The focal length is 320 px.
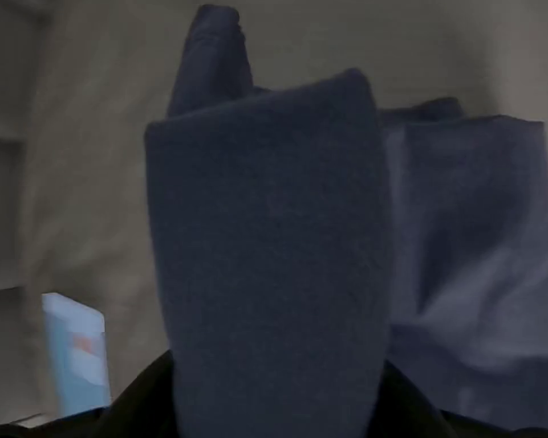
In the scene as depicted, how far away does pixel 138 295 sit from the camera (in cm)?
23.2

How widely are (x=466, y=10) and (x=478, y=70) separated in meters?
0.041

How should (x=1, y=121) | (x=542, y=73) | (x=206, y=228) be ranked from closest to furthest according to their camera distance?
(x=206, y=228) < (x=542, y=73) < (x=1, y=121)

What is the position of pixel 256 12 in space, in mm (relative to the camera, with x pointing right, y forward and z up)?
(-12, 191, 141)

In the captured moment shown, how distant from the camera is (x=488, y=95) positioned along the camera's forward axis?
14.1 cm

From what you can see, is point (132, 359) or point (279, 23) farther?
point (132, 359)

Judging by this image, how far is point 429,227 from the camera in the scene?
0.149 metres

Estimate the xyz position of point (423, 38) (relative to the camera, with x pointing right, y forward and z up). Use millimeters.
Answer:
(86, 153, 101)

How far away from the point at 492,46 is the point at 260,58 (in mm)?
143

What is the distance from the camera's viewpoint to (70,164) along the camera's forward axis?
26.3 cm

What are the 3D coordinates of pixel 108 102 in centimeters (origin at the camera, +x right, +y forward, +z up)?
(-14.4, 24.4, 9.8)

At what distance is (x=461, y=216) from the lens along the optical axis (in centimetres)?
14.5

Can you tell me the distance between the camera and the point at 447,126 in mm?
147

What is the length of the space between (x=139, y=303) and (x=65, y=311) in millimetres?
105

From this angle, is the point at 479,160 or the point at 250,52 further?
the point at 250,52

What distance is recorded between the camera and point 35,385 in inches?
10.89

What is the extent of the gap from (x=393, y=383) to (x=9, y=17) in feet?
1.362

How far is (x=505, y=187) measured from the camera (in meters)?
0.139

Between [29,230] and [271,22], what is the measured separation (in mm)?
297

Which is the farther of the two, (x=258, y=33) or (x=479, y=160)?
(x=258, y=33)

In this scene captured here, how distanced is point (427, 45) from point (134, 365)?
1.024 feet

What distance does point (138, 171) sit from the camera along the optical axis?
22.9 centimetres

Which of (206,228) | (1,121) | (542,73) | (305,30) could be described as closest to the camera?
(206,228)
